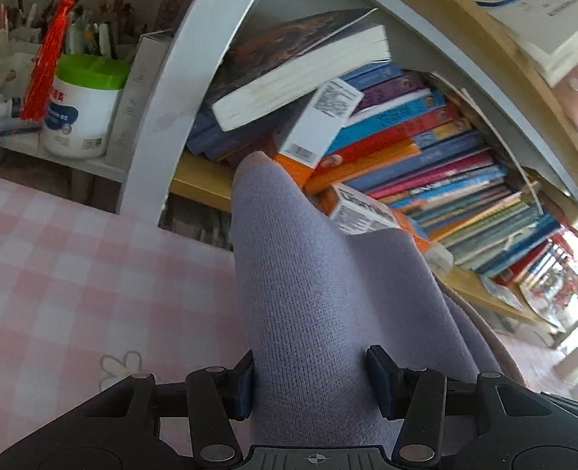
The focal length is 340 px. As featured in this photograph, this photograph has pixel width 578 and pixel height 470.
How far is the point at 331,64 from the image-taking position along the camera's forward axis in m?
0.249

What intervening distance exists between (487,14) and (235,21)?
0.228 metres

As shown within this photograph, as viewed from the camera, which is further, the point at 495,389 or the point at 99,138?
the point at 99,138

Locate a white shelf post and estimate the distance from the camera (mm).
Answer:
(180, 94), 236 mm

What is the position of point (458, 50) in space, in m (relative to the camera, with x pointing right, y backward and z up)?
(0.208, -0.348, 0.244)

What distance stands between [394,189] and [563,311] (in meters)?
0.636

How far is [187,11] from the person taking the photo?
20.1 cm

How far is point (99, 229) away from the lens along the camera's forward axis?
0.843 ft

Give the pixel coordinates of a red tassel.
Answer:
[45,58]

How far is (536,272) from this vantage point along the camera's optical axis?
1.924 ft

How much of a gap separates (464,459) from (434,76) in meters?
0.363

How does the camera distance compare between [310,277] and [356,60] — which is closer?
[310,277]

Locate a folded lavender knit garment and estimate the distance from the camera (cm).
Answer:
(317, 294), 13.2 cm

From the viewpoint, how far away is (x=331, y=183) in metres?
0.376

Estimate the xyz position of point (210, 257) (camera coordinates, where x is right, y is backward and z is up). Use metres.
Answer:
(-0.071, -0.300, -0.020)

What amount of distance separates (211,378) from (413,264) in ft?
0.440

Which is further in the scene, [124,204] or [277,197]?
[124,204]

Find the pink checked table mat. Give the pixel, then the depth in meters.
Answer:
[53,276], 0.198 meters

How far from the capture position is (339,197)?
354 millimetres

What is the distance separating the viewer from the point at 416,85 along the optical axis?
0.341m

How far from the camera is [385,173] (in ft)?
1.318
